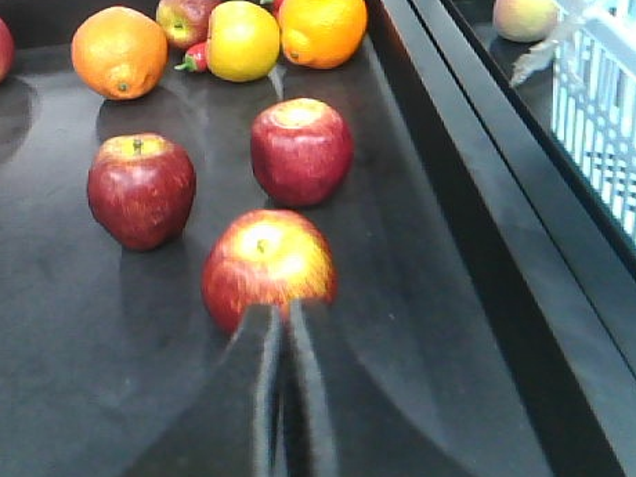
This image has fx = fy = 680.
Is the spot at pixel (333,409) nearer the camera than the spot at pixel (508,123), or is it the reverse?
the spot at pixel (333,409)
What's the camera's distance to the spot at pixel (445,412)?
approx. 38.2 cm
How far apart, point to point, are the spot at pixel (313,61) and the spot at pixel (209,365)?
approx. 39.2 cm
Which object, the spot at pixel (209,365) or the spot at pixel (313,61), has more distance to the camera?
the spot at pixel (313,61)
